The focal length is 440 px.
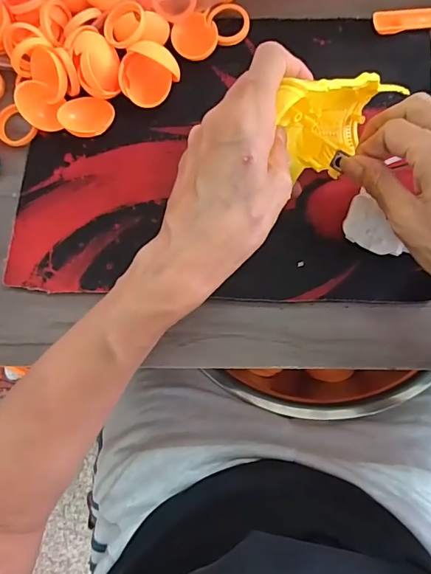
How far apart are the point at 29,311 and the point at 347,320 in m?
0.237

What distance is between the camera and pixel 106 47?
1.105 feet

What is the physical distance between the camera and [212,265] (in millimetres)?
232

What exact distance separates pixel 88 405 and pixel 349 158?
0.218 metres

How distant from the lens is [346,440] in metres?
0.449

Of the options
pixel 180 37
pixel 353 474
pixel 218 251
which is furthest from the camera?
pixel 353 474

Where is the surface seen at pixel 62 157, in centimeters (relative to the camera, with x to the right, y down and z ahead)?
(-12.3, -10.4, 35.3)

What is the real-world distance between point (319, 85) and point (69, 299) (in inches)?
8.96

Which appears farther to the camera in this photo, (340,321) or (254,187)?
(340,321)

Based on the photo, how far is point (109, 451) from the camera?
1.517ft

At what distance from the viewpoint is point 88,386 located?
0.793 feet

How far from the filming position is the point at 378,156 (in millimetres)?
272

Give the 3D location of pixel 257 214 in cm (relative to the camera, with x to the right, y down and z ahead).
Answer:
(2.3, -3.9, 23.4)

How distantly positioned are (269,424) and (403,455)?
135 millimetres

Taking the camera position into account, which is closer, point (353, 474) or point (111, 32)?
point (111, 32)

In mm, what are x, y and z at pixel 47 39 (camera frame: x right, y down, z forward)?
(-130, -192, 341)

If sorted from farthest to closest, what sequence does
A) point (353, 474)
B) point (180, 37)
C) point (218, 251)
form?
point (353, 474) > point (180, 37) > point (218, 251)

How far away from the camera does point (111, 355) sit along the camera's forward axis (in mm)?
238

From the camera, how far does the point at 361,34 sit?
353 mm

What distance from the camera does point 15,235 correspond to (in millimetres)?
345

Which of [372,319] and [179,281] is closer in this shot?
[179,281]

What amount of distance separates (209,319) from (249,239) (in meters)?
0.106

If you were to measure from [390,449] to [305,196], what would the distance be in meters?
0.282
